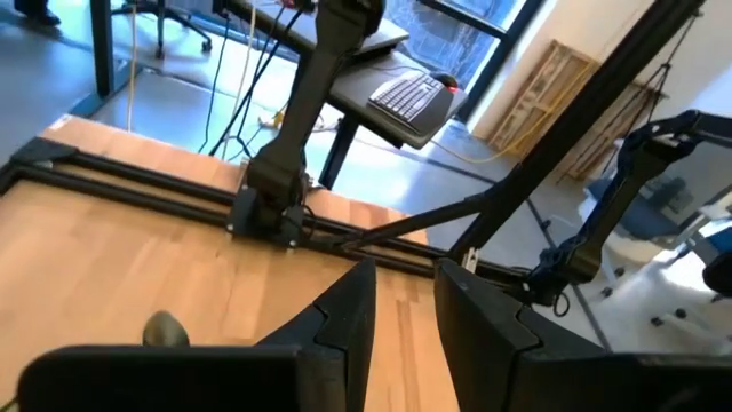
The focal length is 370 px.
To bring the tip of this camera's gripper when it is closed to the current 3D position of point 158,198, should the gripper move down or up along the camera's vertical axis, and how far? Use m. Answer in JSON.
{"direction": "up", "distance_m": 0.037}

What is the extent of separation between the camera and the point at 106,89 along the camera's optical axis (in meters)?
1.847

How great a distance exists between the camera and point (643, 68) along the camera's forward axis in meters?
0.450

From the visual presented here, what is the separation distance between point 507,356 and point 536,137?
3826 mm

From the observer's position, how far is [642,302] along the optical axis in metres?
2.706

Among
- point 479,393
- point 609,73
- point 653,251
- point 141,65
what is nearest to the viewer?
point 479,393

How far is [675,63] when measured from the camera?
9.620 ft

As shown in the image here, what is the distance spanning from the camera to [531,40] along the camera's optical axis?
3001 millimetres

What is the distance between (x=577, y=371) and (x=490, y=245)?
2.595 metres

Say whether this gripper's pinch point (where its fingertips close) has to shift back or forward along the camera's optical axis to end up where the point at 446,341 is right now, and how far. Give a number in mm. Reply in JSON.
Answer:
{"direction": "back", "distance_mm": 17}

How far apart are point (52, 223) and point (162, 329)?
34.6cm

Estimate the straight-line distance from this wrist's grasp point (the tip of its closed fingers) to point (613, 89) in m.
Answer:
0.497

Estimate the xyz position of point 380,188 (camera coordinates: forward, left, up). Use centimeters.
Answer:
(237.1, -7.0, 13.7)

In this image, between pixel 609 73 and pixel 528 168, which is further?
pixel 528 168

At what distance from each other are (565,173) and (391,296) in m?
3.668

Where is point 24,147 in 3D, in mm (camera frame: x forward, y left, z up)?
(565, 532, 97)

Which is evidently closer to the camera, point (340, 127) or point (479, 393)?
point (479, 393)

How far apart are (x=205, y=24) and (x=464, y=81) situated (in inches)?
90.27

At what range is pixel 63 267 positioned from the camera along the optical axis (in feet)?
1.593

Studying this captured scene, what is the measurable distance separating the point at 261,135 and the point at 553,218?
2.363 meters

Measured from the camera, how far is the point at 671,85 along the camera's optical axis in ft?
9.821

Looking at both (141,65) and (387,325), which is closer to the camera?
(387,325)

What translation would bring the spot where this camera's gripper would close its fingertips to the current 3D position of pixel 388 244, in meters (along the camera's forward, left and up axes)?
(0.644, -0.028, -0.051)

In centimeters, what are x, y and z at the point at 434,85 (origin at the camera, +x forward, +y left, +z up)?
(130.3, -22.8, 43.9)

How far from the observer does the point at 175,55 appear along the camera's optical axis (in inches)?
95.41

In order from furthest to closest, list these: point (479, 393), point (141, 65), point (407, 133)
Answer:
1. point (141, 65)
2. point (407, 133)
3. point (479, 393)

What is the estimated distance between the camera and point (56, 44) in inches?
80.38
